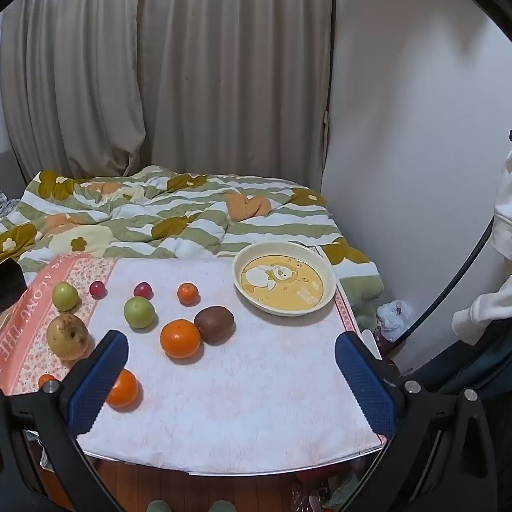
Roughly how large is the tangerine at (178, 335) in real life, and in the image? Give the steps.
Real size: about 5.6 cm
Edge pixels: (171, 321), (189, 356)
Size in pixels = sqrt((189 - 171)^2 + (356 - 321)^2) = 39 px
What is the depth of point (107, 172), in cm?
135.5
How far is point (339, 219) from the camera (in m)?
1.245
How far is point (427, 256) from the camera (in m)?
0.625
